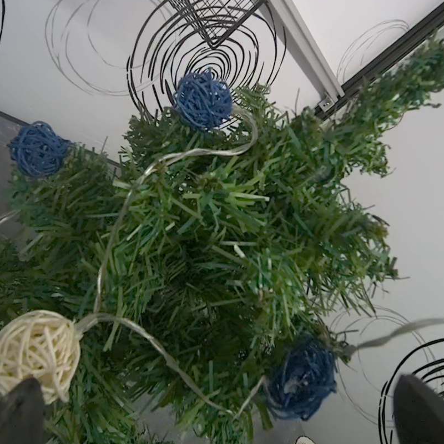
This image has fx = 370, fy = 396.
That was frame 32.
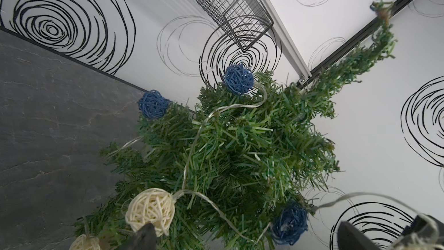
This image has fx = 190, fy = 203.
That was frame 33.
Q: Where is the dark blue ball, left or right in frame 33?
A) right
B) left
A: A
